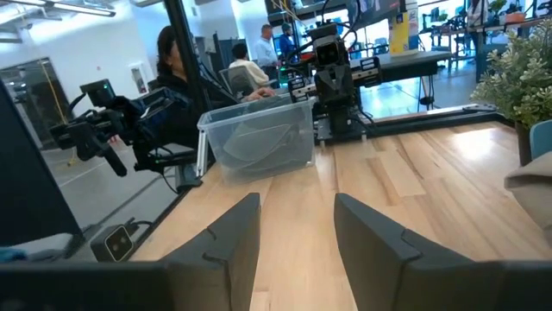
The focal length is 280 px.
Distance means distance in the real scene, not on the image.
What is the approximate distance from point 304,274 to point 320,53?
1.360 ft

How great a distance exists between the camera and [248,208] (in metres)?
0.089

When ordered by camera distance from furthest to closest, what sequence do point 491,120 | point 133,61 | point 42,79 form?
point 133,61, point 42,79, point 491,120

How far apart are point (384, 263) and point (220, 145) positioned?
54.2 cm

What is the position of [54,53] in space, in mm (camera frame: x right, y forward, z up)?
(-3200, 4029, 1507)

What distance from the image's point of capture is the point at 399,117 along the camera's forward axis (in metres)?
0.808

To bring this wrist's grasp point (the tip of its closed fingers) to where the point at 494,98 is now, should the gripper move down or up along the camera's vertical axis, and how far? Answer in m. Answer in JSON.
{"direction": "up", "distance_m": 0.108}

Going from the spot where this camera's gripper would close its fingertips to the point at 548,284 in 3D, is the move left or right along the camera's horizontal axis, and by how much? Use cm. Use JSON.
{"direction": "right", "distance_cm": 2.5}

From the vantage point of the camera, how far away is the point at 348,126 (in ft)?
2.447

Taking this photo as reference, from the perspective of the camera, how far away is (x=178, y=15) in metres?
0.686

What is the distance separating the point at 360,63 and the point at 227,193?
0.381 metres

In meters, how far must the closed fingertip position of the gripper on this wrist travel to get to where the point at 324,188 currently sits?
0.426

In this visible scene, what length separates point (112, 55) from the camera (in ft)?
14.331

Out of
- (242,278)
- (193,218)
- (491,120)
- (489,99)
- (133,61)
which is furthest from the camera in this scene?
(133,61)

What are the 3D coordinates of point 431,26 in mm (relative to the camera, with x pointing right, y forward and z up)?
(2527, 4433, 2099)

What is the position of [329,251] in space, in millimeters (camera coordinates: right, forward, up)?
(72, 363, -123)

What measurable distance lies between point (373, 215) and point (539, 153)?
34.6 cm

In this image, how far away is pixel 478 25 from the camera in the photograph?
4.001 m

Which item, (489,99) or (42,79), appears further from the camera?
(42,79)

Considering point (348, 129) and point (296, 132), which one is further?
point (348, 129)

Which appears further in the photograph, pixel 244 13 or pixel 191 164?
pixel 244 13

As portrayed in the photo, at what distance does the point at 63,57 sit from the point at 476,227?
526.4 centimetres

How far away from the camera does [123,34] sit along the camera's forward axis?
14.515 ft

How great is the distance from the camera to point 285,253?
1.242ft

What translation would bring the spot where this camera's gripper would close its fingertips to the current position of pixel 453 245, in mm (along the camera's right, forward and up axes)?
(203, 221, -87)

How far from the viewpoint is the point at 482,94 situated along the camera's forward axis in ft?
1.436

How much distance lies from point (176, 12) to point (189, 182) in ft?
1.375
